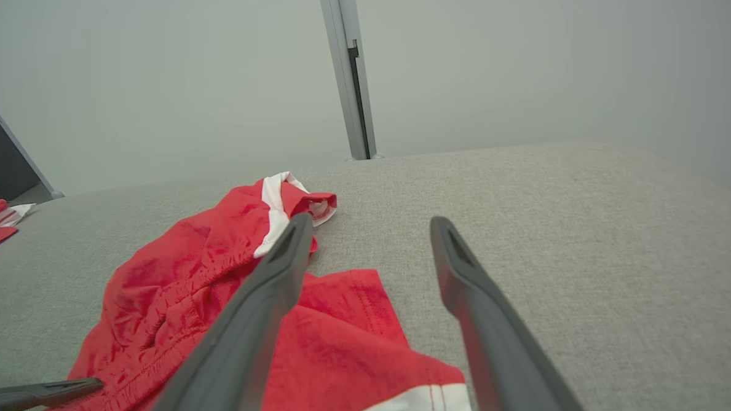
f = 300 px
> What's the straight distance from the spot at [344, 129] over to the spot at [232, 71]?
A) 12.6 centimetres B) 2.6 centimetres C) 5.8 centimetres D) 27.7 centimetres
D
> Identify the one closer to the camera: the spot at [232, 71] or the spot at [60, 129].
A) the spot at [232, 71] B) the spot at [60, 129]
A
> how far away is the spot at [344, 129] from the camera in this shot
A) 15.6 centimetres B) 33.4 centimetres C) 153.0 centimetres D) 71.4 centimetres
D
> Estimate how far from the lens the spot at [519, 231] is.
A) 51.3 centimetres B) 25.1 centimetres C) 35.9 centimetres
B
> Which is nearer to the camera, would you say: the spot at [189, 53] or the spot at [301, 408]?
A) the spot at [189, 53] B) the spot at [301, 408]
B
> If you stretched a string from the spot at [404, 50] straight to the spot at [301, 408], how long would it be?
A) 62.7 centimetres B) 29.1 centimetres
A
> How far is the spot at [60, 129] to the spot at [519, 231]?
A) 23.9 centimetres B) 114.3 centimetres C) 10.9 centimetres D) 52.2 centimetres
B
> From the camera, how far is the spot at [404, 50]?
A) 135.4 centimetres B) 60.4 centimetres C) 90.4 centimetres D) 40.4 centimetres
B
